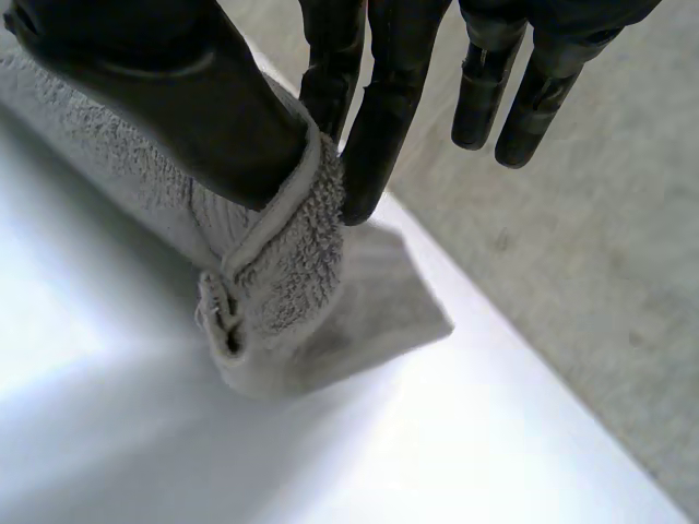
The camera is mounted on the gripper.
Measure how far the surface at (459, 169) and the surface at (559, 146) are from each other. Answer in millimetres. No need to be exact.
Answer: Approx. 137 mm.
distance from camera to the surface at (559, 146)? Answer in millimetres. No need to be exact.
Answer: Approx. 570 mm.
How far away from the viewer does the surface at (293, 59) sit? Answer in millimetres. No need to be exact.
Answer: Approx. 793 mm.
